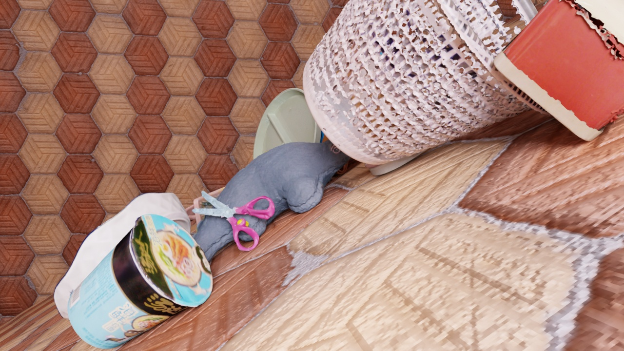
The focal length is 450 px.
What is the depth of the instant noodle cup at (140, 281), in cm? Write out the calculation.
Opposite edges: (188, 232), (88, 343)
Actual size ≈ 15.9 cm
Size in pixels = √((188 - 88)² + (343 - 232)²) = 149 px
Distance = focal length · actual size / size in pixels = 450 · 15.9 / 149 = 48.0 cm
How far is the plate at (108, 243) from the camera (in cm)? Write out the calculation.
Opposite edges: (53, 293), (181, 203)
Actual size ≈ 21.1 cm
Size in pixels = √((181 - 53)² + (293 - 203)²) = 156 px
Distance = focal length · actual size / size in pixels = 450 · 21.1 / 156 = 60.9 cm
